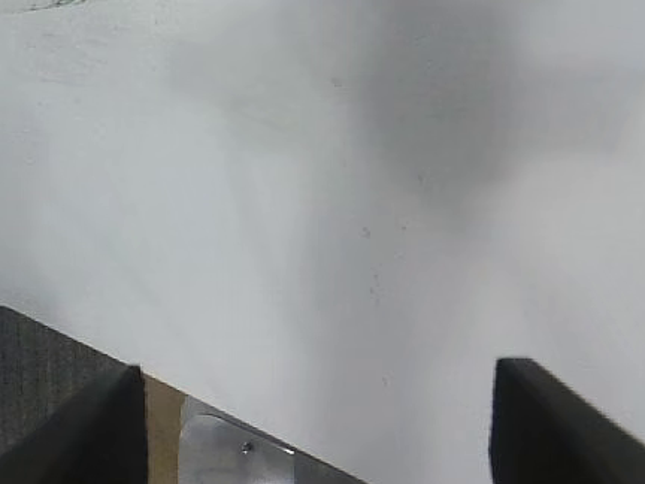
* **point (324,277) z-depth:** 14 inches.
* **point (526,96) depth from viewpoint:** 12 inches.
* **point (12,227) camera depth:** 18 inches.
